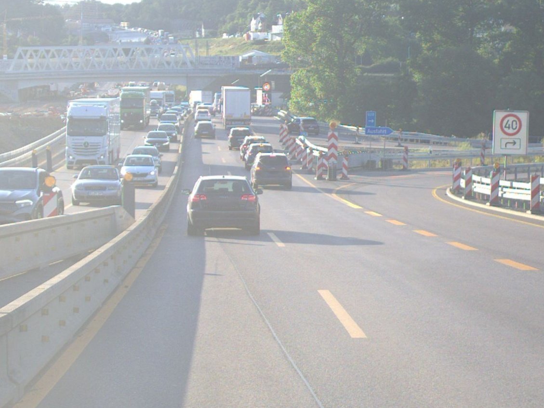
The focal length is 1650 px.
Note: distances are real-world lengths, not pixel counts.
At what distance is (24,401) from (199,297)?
10.1 m

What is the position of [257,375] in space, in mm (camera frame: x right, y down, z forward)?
(-118, 1350, 13078)

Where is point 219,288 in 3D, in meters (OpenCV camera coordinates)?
(-0.72, 1.17, 22.92)

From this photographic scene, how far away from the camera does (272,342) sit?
15697 mm

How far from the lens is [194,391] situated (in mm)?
12122

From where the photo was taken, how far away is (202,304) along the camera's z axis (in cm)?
2022

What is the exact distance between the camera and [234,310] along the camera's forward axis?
762 inches

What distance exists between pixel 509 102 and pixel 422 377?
47.2 meters

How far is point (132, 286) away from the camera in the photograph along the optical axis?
22832mm

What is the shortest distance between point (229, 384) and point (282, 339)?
3502 mm

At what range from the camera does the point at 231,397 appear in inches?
464

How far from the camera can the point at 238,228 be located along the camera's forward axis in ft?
125

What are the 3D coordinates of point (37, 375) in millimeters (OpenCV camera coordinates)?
(-1694, 1234, 11920)

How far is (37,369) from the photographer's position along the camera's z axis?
1233 cm

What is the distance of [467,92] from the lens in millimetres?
59720

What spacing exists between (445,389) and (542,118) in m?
48.3
